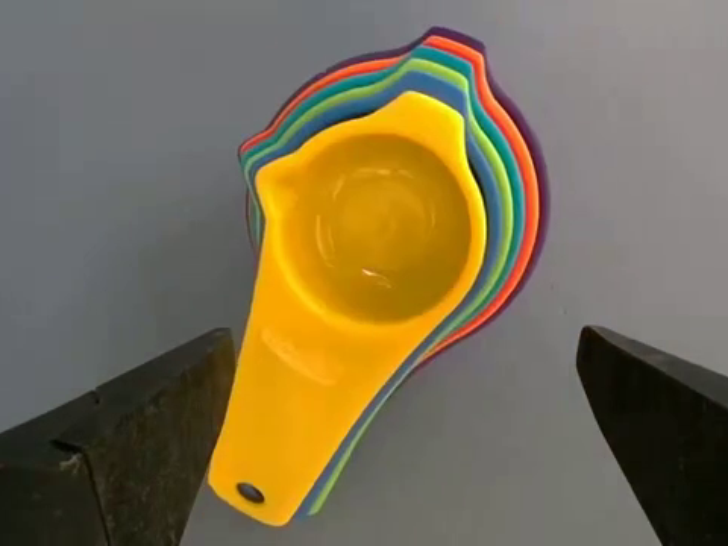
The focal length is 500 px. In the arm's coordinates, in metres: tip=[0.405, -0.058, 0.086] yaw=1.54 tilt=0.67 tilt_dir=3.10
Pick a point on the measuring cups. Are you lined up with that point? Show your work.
Measuring cups: pixel (382, 249)
Spot straight below the gripper: (420, 360)
Gap right in the picture ≈ -0.008 m
Gap up in the picture ≈ 0.026 m
Picture right, in the arm's axes = (cos(yaw), sin(yaw)) = (cos(1.54), sin(1.54)) = (0.031, 1.000)
Picture up, in the arm's axes = (-sin(yaw), cos(yaw)) = (-1.000, 0.031)
Move = gap right × picture right + gap up × picture up = -0.008 × (0.031, 1.000) + 0.026 × (-1.000, 0.031) = (-0.026, -0.007) m
New position = tip + move = (0.405, -0.058) + (-0.026, -0.007) = (0.379, -0.065) m
Length of the move = √((-0.026)² + (-0.007)²) = 0.027 m
Lined up (within 0.02 m)? 0.027 ≥ 0.02, so no
